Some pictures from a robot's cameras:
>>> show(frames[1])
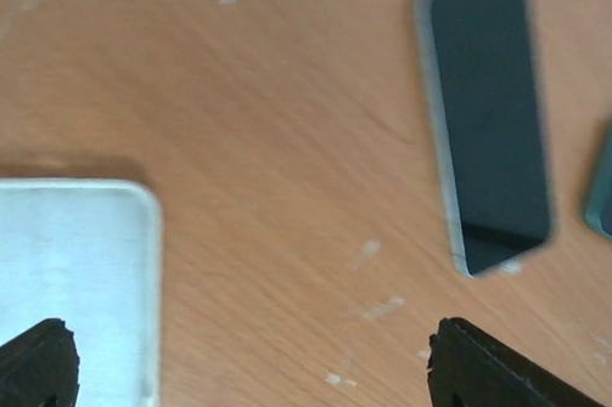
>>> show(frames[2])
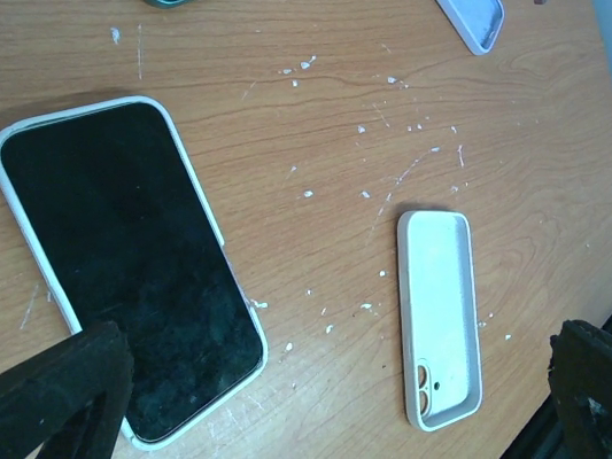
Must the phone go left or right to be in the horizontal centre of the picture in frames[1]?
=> left
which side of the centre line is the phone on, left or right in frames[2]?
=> left
